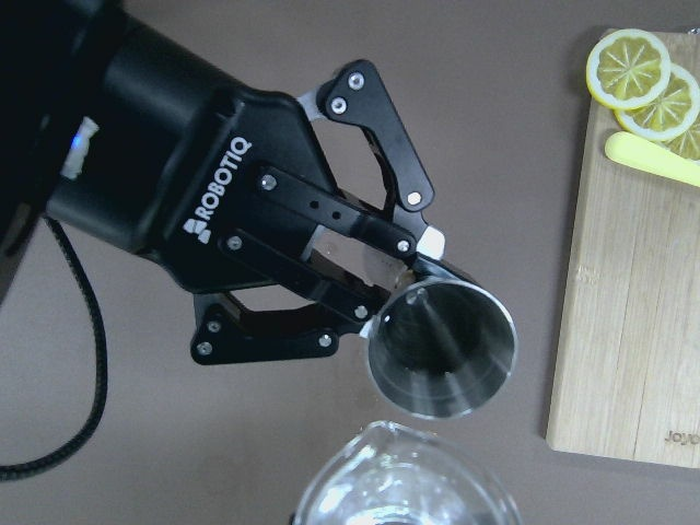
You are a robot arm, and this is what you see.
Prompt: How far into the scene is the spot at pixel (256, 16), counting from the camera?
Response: Close to 16.4 inches.

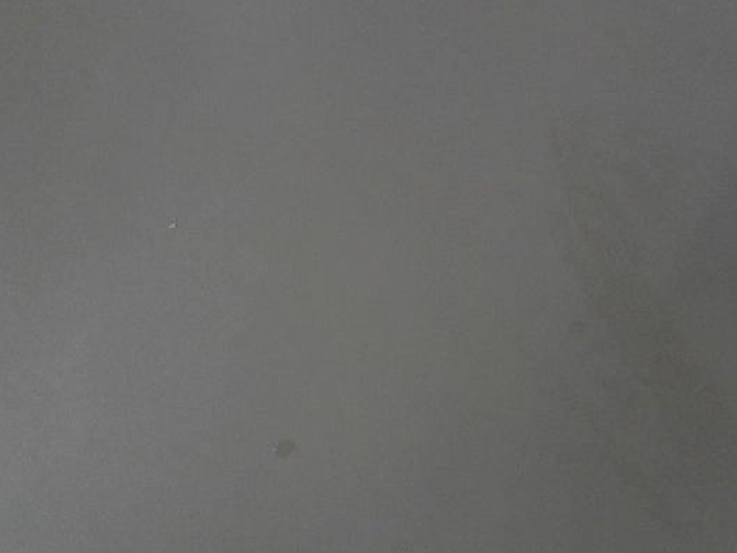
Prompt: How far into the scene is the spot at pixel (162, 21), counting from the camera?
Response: Close to 15.1 inches.

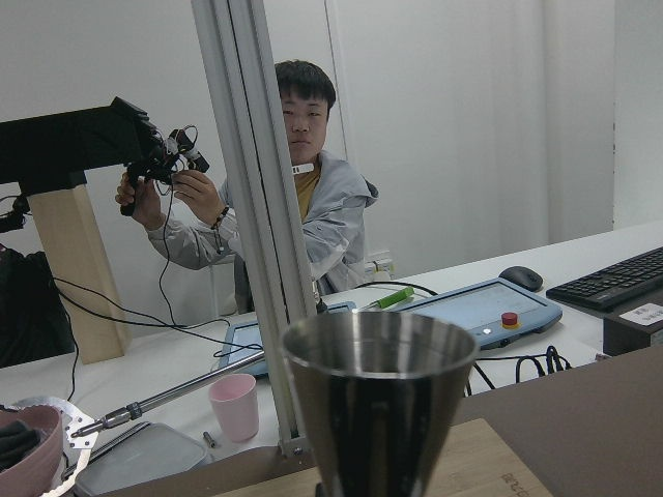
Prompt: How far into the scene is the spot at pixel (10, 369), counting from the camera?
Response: Close to 44.5 inches.

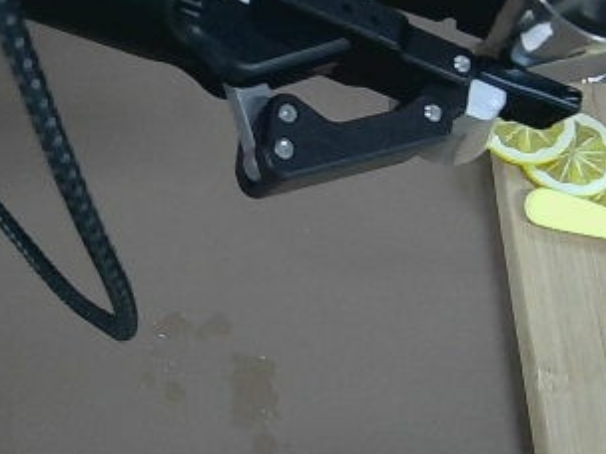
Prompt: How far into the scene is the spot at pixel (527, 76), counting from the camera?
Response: Close to 11.3 inches.

